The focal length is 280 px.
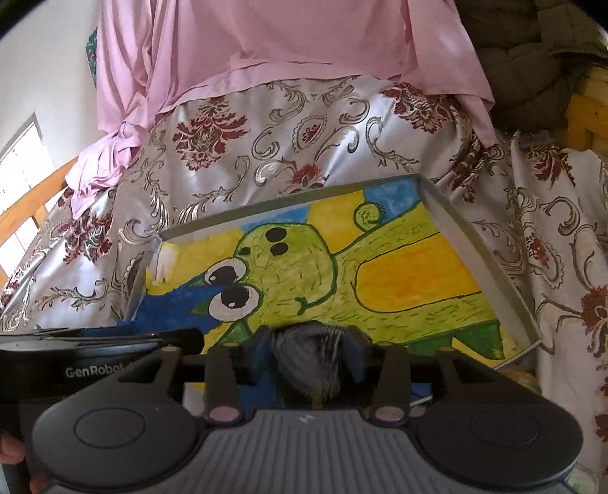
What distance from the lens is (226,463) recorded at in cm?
4.1

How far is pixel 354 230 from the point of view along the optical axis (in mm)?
310

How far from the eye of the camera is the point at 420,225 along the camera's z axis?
29.8 centimetres

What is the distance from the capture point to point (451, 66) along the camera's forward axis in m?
0.358

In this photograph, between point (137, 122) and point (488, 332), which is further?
point (137, 122)

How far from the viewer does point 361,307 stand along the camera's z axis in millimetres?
246

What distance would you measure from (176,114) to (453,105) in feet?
1.752

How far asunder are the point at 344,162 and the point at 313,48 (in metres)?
0.496

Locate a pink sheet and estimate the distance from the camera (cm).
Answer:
(285, 38), 57.0 cm

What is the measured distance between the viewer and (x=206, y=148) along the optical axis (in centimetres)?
41.9

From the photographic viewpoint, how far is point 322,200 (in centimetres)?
33.6

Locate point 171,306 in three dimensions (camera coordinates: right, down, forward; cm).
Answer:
(-15.0, 4.6, 28.5)

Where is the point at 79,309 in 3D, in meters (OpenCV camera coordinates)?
(-0.302, 0.060, 0.281)

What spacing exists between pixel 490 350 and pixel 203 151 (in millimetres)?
471

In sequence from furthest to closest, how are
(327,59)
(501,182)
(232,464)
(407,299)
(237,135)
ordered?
1. (327,59)
2. (237,135)
3. (501,182)
4. (407,299)
5. (232,464)

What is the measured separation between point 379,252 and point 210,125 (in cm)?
37.4

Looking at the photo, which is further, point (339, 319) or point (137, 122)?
point (137, 122)

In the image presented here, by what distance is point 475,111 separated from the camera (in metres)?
0.369

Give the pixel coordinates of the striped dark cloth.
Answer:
(308, 364)

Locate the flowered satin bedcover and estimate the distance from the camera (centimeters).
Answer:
[304,132], 38.4 centimeters
